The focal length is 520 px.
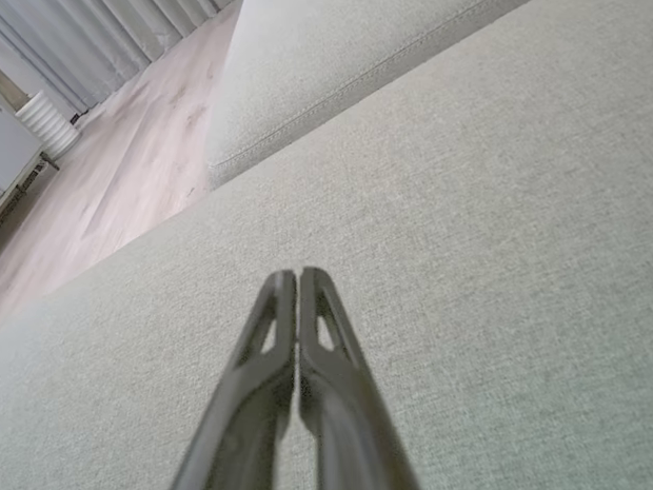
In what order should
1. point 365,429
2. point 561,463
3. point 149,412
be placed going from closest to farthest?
1. point 365,429
2. point 561,463
3. point 149,412

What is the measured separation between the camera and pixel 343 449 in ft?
0.216

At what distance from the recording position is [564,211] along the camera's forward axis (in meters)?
0.229

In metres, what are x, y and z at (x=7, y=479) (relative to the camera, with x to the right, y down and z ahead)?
(-0.218, 0.161, 0.337)

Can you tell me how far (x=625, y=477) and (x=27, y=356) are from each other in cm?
47.7

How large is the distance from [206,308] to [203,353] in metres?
0.039

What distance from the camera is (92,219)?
1.947 m

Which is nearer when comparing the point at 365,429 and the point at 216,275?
the point at 365,429

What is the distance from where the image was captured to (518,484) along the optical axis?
173 mm

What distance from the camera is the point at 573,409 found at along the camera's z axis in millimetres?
178

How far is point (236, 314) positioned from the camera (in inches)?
12.10

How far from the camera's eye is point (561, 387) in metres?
0.184

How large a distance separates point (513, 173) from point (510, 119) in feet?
0.156

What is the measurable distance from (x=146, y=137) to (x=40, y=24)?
197.7cm

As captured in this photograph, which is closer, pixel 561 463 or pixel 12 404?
pixel 561 463

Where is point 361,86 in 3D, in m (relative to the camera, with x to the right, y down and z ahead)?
(0.039, -0.179, 0.590)

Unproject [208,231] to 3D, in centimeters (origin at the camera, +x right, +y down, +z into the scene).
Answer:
(-9.7, -1.1, 41.8)

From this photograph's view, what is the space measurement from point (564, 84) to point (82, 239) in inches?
73.40

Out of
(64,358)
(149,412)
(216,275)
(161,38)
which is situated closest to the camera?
(149,412)

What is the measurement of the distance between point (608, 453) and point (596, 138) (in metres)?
0.145

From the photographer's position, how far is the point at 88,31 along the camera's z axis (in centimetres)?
353.1

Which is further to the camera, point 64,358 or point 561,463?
point 64,358

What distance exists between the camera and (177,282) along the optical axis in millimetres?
379
